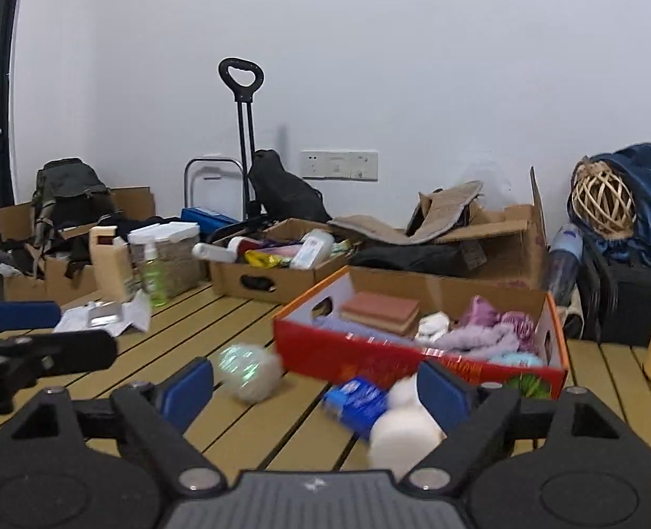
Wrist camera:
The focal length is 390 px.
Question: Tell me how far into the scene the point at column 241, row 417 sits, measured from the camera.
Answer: 37.7 centimetres

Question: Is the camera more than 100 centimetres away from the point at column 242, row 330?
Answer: nope

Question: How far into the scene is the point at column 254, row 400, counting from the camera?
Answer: 39.6 centimetres

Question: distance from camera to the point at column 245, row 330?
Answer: 57.7 centimetres

